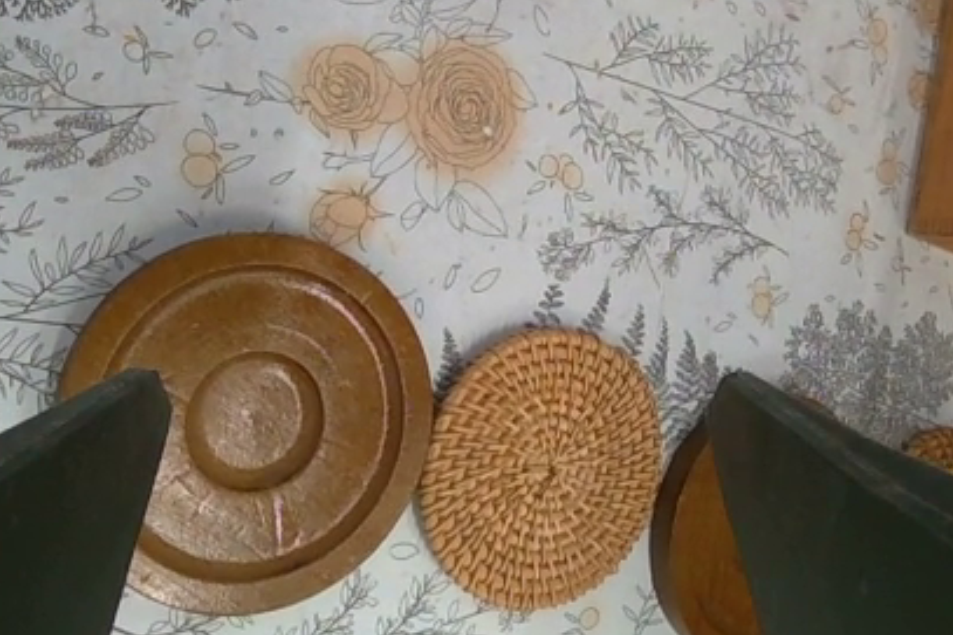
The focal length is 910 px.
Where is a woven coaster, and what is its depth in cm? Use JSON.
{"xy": [542, 469], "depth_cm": 31.0}
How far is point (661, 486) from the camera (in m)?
0.344
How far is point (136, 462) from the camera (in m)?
0.136
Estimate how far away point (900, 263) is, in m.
0.406
